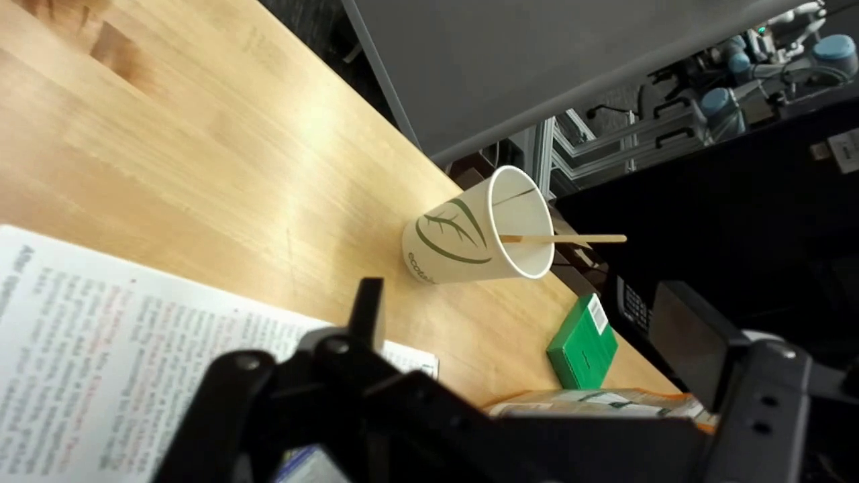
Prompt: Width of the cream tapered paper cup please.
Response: Somewhere near 74 mm.

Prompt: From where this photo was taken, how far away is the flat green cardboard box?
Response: Somewhere near 567 mm.

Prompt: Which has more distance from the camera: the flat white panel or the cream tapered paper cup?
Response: The cream tapered paper cup is further away.

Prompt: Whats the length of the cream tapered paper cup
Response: I'd put the cream tapered paper cup at 124 mm.

